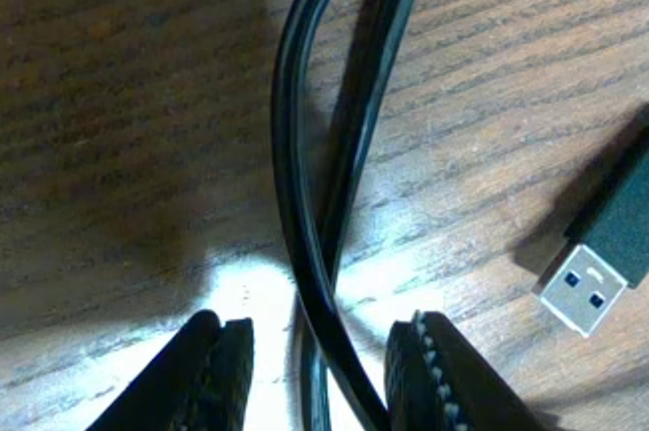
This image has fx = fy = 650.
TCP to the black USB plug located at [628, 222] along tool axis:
3 cm
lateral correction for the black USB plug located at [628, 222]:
right
